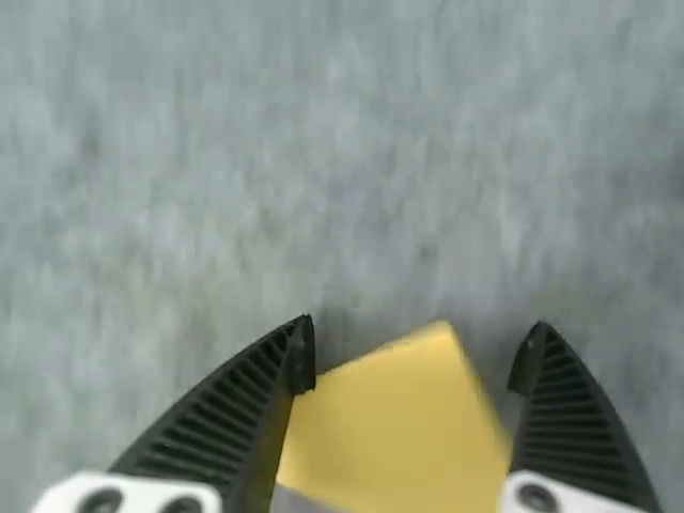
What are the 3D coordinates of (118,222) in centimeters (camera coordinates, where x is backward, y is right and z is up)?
(-13.3, -6.5, 0.9)

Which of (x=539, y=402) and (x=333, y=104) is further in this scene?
(x=333, y=104)

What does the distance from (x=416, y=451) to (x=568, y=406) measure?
39 millimetres

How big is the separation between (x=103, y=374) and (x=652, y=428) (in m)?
0.140

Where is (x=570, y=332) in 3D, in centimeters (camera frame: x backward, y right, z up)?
(-12.1, 5.4, -1.9)

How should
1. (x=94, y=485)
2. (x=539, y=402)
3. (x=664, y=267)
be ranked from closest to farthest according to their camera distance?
(x=94, y=485), (x=539, y=402), (x=664, y=267)

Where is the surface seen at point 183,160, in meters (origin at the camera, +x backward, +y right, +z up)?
(-0.132, -0.047, 0.026)

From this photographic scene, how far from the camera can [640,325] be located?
0.391 feet

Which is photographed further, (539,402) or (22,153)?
(22,153)

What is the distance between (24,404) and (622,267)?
15.8 centimetres

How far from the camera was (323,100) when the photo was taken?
5.06 inches

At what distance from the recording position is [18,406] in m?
0.127

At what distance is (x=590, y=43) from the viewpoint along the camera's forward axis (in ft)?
0.404

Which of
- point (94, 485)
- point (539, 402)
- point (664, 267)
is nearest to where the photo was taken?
point (94, 485)

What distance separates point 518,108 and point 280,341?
8.4 centimetres

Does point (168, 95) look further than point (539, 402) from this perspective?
Yes

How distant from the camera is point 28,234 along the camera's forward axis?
0.436 feet

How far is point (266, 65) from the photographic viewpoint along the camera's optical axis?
0.130m

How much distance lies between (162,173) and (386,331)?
75mm

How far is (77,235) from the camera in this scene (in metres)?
0.133

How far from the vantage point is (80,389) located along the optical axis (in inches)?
5.05

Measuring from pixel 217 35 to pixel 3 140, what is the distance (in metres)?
0.068

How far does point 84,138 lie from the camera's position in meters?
0.135
